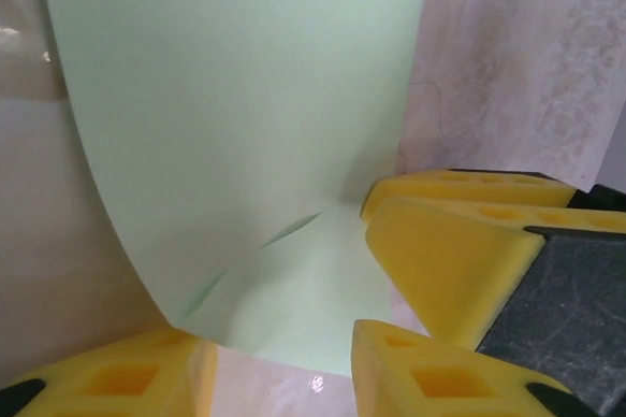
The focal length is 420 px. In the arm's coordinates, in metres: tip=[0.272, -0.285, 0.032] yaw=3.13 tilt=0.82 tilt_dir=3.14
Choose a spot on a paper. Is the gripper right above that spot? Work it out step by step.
Paper: pixel (236, 116)
Spot straight below the gripper: (233, 300)
Error right in the picture ≈ 0.004 m
Error up in the picture ≈ 0.046 m
Picture right, in the arm's axes = (cos(yaw), sin(yaw)) = (cos(3.13), sin(3.13)) = (-1.000, 0.012)
Picture up, in the arm's axes = (-sin(yaw), cos(yaw)) = (-0.012, -1.000)
Move = error right × picture right + error up × picture up = 0.004 × (-1.000, 0.012) + 0.046 × (-0.012, -1.000) = (-0.005, -0.046) m
New position = tip + move = (0.272, -0.285) + (-0.005, -0.046) = (0.267, -0.331) m
Length of the move = √((-0.005)² + (-0.046)²) = 0.046 m
Lined up (within 0.02 m)? 0.046 ≥ 0.02, so no
